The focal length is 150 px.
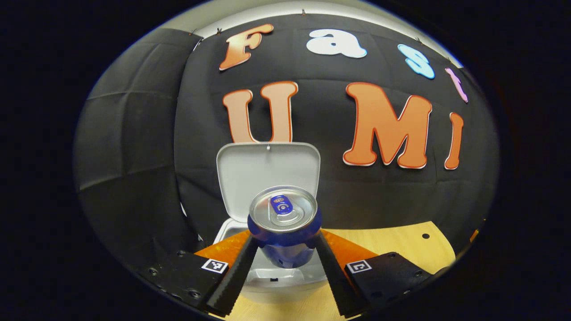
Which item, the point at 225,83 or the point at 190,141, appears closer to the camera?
the point at 225,83

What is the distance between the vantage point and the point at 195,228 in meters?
0.676

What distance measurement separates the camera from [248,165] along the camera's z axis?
0.272 metres

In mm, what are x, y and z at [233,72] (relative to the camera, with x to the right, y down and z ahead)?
(-233, -464, 494)

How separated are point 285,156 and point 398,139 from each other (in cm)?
43.2

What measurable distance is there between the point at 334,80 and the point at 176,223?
42.39 inches

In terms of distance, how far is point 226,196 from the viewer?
28.3 cm

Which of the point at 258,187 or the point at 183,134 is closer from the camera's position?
the point at 258,187

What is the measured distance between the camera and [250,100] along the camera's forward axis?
509 mm

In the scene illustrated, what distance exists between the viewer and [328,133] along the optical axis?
47.4 centimetres

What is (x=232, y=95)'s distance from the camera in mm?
520

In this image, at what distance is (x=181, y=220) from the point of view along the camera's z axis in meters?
0.600

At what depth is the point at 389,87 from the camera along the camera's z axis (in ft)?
1.156

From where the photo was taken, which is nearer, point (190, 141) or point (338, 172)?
point (338, 172)

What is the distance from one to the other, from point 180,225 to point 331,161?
872mm

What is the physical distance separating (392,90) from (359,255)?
58.5 centimetres

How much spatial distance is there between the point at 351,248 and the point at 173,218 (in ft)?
2.821

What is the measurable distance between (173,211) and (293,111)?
2.727 feet

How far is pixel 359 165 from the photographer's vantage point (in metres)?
0.474

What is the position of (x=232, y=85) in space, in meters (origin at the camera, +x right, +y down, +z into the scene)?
(-0.227, -0.381, 0.510)

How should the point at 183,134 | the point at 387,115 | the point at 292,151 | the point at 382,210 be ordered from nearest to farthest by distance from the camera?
the point at 292,151 < the point at 387,115 < the point at 382,210 < the point at 183,134

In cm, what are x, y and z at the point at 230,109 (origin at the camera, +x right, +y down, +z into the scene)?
(-23.2, -26.0, 53.9)

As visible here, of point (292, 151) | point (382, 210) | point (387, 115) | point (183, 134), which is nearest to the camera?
point (292, 151)
